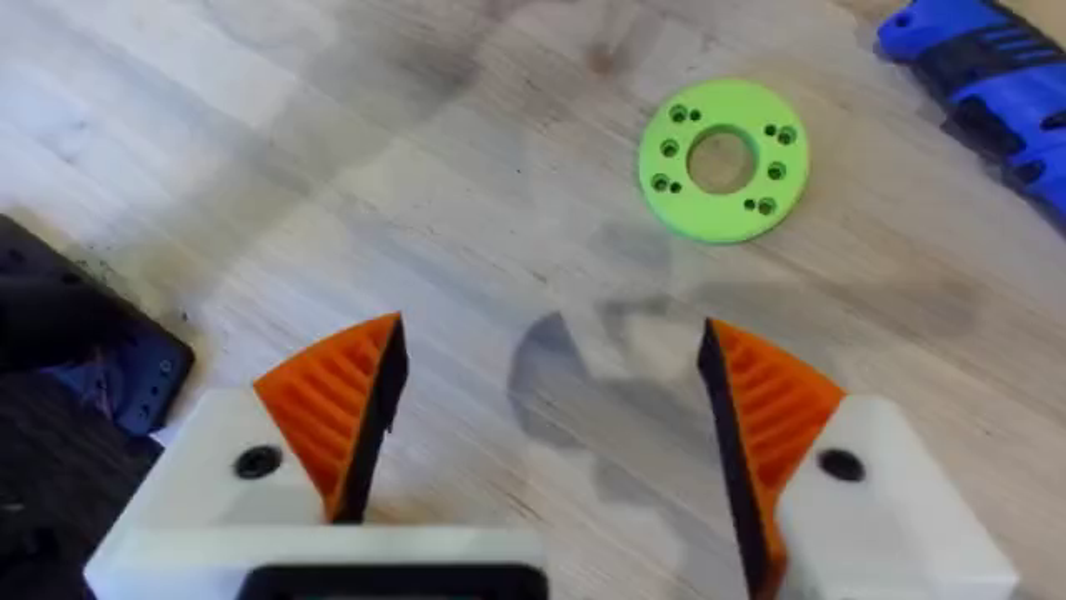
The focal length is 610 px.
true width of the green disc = 8.9 cm.
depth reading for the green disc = 34.5 cm.
